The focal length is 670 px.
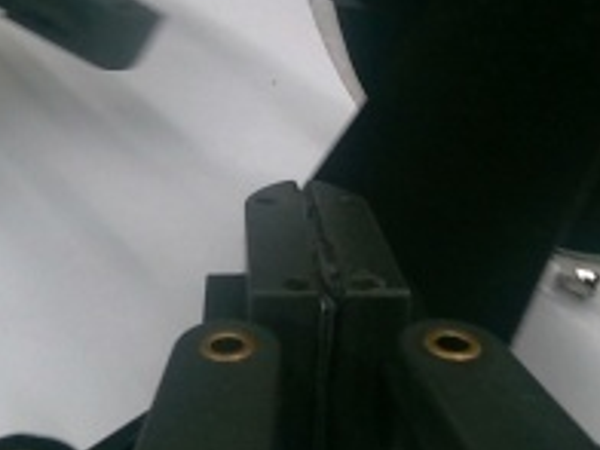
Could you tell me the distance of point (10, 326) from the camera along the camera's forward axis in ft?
0.605

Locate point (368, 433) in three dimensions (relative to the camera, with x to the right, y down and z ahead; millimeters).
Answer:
(8, 25, 83)

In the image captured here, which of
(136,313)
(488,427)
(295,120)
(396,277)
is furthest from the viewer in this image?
(295,120)

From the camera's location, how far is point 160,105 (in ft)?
0.833

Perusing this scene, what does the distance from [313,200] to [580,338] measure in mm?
124

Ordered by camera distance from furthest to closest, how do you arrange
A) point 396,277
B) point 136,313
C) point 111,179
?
1. point 111,179
2. point 136,313
3. point 396,277

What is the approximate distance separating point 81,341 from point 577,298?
147 mm

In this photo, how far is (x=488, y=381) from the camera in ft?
0.220

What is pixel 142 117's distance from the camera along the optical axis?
9.78 inches

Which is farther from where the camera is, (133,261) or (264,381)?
(133,261)

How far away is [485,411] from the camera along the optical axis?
0.206ft

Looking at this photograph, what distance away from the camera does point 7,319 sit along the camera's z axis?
0.186m

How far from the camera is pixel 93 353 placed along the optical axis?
18.2 cm

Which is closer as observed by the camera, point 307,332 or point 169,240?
point 307,332

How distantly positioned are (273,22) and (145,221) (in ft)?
0.422

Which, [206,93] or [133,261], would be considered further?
[206,93]

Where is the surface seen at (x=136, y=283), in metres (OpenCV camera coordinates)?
(-0.050, 0.018, 0.199)

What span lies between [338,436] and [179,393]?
0.089ft

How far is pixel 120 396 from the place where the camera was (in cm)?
17.4

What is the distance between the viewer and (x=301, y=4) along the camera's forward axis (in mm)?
310

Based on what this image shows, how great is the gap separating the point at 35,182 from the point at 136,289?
0.195 ft

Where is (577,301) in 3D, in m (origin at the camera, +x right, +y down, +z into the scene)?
(0.083, 0.023, 0.209)
